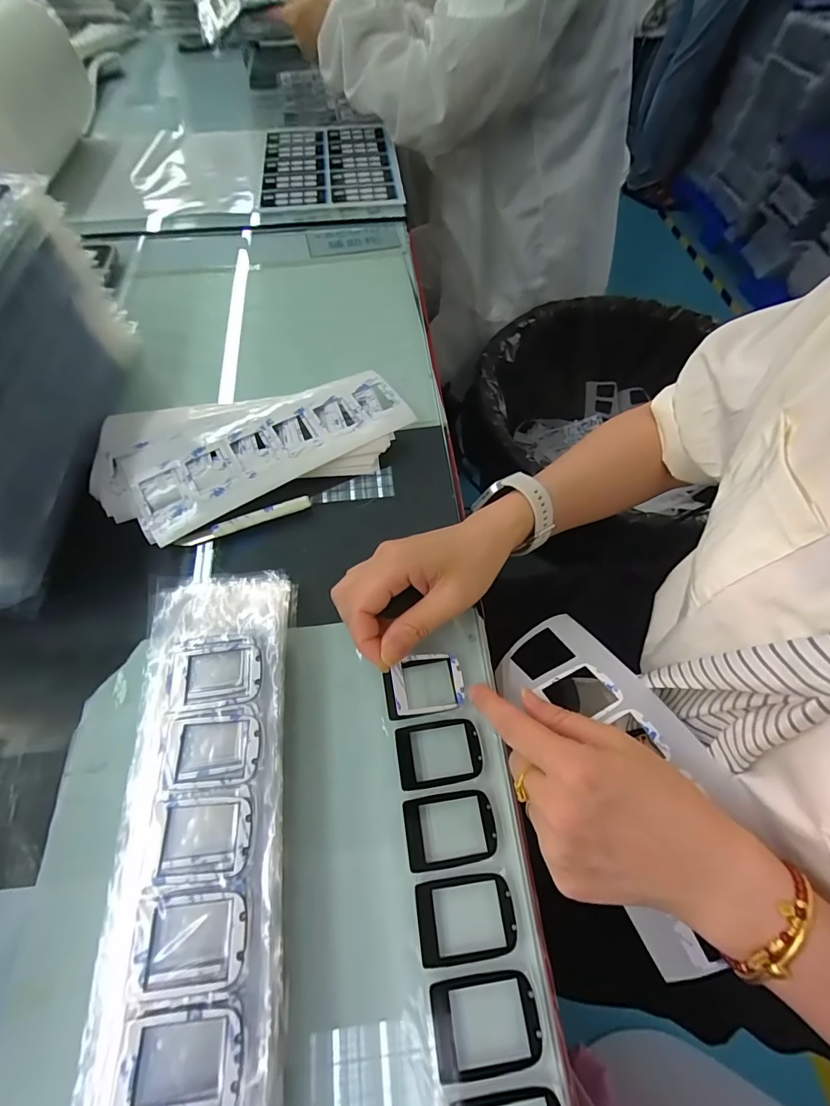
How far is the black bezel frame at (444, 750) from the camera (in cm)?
27.3
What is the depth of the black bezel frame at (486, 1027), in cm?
21.3
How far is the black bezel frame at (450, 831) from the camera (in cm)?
25.3
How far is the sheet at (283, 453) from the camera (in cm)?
37.8
